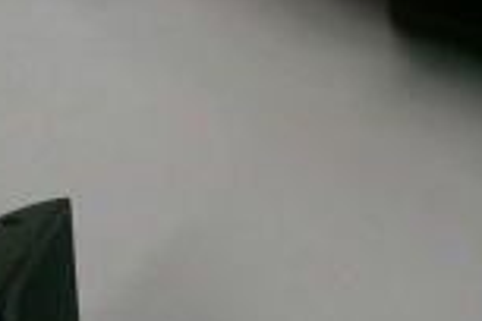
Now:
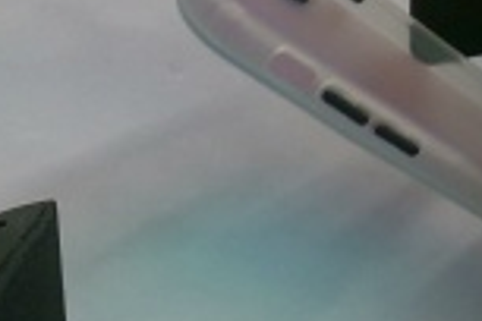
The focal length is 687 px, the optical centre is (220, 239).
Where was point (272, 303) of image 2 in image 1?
[196, 80]
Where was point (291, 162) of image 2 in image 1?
out of view
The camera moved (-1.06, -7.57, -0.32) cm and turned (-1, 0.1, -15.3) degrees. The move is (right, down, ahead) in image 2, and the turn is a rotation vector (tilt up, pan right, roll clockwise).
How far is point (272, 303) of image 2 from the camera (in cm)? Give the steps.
Same point in image 1: (196, 80)
Lens distortion: small
Corrected for the turn = (196, 80) rotated by (1, -0.1, 15.3) degrees = (239, 67)
Disparity in y = 67 − 303 = -236 px
Pixels from centre = 67 − 239 = -172 px
Depth = (focal length × move down − pixels from centre × move ahead) / disparity = (687 × (-7.57) − (-172) × (-0.32)) / (-236) = (-5200.59 − 55.04) / (-236) = -5255.63 / (-236) = 22.3 cm
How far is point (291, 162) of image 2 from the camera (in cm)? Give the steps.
Same point in image 1: out of view, so can't triangulate
Depth ≈ 25.1 cm
